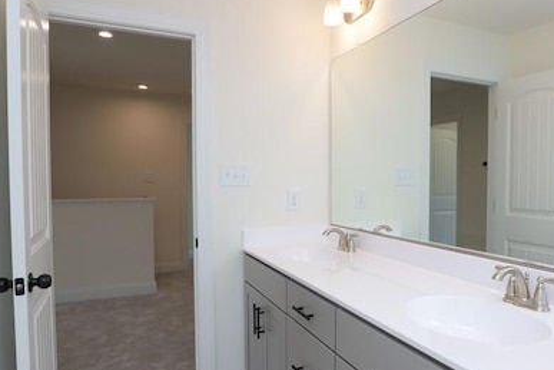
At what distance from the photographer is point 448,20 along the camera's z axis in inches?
62.1

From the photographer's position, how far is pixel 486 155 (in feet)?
4.77

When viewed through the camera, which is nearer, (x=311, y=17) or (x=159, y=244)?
(x=311, y=17)

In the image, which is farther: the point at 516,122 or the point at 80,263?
the point at 80,263

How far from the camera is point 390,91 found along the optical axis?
2.03 metres

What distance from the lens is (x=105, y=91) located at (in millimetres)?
5600

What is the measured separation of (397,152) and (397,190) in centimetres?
19

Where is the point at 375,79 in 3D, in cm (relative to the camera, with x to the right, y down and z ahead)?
(53, -55, 211)

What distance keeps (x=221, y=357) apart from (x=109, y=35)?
8.25 feet

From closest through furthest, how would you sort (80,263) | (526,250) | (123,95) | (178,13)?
1. (526,250)
2. (178,13)
3. (80,263)
4. (123,95)

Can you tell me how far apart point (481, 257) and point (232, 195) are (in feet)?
4.45

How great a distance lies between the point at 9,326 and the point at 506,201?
2.05 metres

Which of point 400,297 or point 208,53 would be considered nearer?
point 400,297

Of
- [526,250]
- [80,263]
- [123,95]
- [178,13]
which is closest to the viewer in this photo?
[526,250]

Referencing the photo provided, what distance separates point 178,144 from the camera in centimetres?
591

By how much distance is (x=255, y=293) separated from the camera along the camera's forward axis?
211cm

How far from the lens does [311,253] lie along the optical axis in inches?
88.7

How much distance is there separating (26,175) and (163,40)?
234 cm

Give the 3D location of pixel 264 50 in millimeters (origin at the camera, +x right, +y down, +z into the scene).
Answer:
(-54, -746, 2343)

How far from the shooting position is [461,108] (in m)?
1.56

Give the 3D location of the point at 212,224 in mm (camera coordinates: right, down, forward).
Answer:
(-325, 213, 2270)

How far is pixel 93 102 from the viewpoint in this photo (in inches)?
220

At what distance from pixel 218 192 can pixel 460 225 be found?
1277 millimetres
